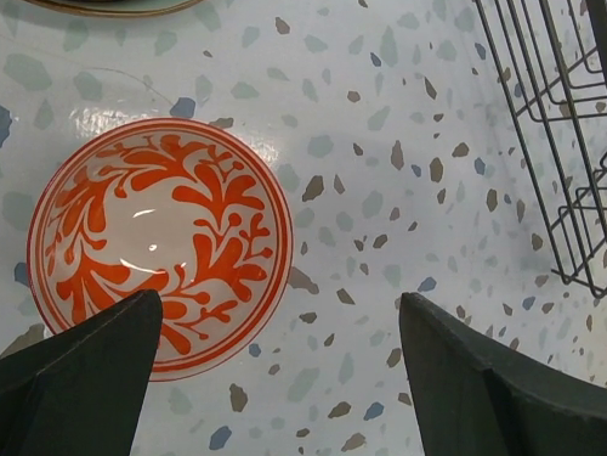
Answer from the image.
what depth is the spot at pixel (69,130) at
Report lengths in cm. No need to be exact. Roughly 23 cm.
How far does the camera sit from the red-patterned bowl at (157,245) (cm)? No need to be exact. 25 cm.
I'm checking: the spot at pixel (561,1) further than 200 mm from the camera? Yes
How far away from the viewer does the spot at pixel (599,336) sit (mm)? Its depth is about 509 mm.
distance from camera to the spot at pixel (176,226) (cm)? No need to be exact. It's about 25 cm away.
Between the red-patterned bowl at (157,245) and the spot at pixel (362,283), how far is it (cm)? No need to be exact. Best guess: 15 cm.
